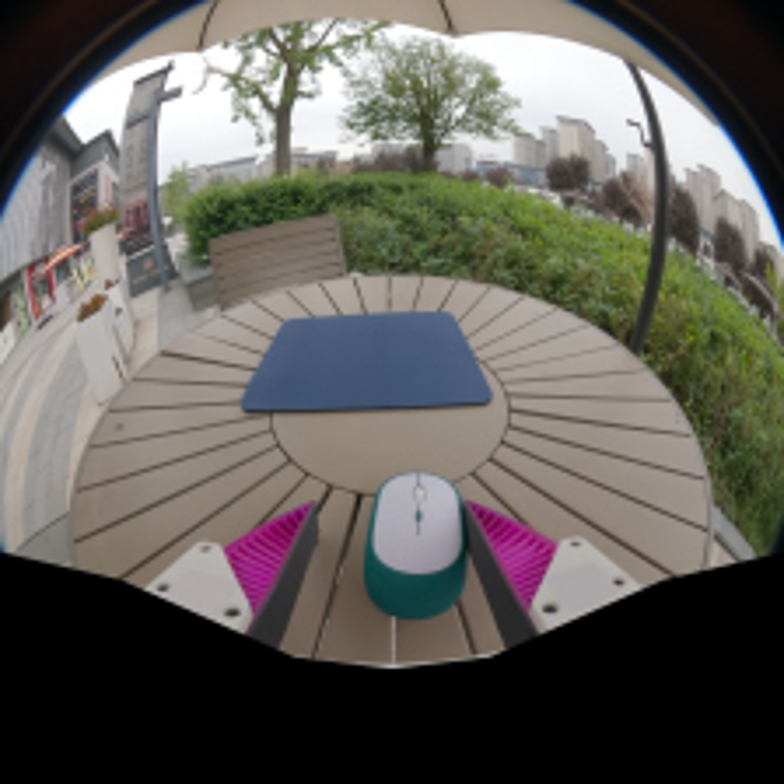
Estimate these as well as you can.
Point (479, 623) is 0.0 centimetres above the table.
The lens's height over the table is 19.1 centimetres.
